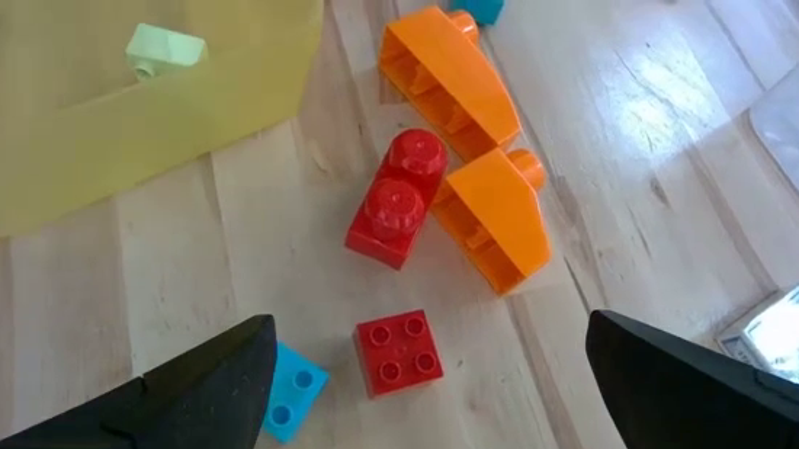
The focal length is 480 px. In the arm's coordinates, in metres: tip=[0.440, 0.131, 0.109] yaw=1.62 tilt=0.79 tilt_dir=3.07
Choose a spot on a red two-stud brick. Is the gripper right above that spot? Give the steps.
Red two-stud brick: at (394, 199)
Spot straight below the gripper: (388, 404)
Error right in the picture ≈ -0.003 m
Error up in the picture ≈ 0.085 m
Picture right, in the arm's axes = (cos(yaw), sin(yaw)) = (cos(1.62), sin(1.62)) = (-0.049, 0.999)
Picture up, in the arm's axes = (-sin(yaw), cos(yaw)) = (-0.999, -0.049)
Move = error right · picture right + error up · picture up = -0.003 · (-0.049, 0.999) + 0.085 · (-0.999, -0.049) = (-0.085, -0.007) m
Target = tip + move = (0.440, 0.131) + (-0.085, -0.007) = (0.355, 0.124) m
Distance to move = √((-0.085)² + (-0.007)²) = 0.085 m
Lined up (within 0.02 m)? 0.085 ≥ 0.02, so no
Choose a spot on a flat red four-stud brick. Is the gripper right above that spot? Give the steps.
Flat red four-stud brick: at (400, 350)
Spot straight below the gripper: (388, 404)
Error right in the picture ≈ 0.002 m
Error up in the picture ≈ 0.021 m
Picture right, in the arm's axes = (cos(yaw), sin(yaw)) = (cos(1.62), sin(1.62)) = (-0.049, 0.999)
Picture up, in the arm's axes = (-sin(yaw), cos(yaw)) = (-0.999, -0.049)
Move = error right · picture right + error up · picture up = 0.002 · (-0.049, 0.999) + 0.021 · (-0.999, -0.049) = (-0.021, 0.001) m
Target = tip + move = (0.440, 0.131) + (-0.021, 0.001) = (0.419, 0.132) m
Distance to move = √((-0.021)² + 0.001²) = 0.021 m
Lined up (within 0.02 m)? 0.021 ≥ 0.02, so no
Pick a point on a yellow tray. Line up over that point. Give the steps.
Yellow tray: at (109, 138)
Spot straight below the gripper: (388, 404)
Error right in the picture ≈ -0.122 m
Error up in the picture ≈ 0.095 m
Picture right, in the arm's axes = (cos(yaw), sin(yaw)) = (cos(1.62), sin(1.62)) = (-0.049, 0.999)
Picture up, in the arm's axes = (-sin(yaw), cos(yaw)) = (-0.999, -0.049)
Move = error right · picture right + error up · picture up = -0.122 · (-0.049, 0.999) + 0.095 · (-0.999, -0.049) = (-0.089, -0.127) m
Target = tip + move = (0.440, 0.131) + (-0.089, -0.127) = (0.351, 0.004) m
Distance to move = √((-0.089)² + (-0.127)²) = 0.155 m
Lined up already (within 0.02 m)? 0.155 ≥ 0.02, so no
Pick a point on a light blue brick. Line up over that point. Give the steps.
Light blue brick: at (289, 393)
Spot straight below the gripper: (388, 404)
Error right in the picture ≈ -0.043 m
Error up in the picture ≈ 0.001 m
Picture right, in the arm's axes = (cos(yaw), sin(yaw)) = (cos(1.62), sin(1.62)) = (-0.049, 0.999)
Picture up, in the arm's axes = (-sin(yaw), cos(yaw)) = (-0.999, -0.049)
Move = error right · picture right + error up · picture up = -0.043 · (-0.049, 0.999) + 0.001 · (-0.999, -0.049) = (0.001, -0.043) m
Target = tip + move = (0.440, 0.131) + (0.001, -0.043) = (0.441, 0.088) m
Distance to move = √(0.001² + (-0.043)²) = 0.043 m
Lined up already (within 0.02 m)? 0.043 ≥ 0.02, so no
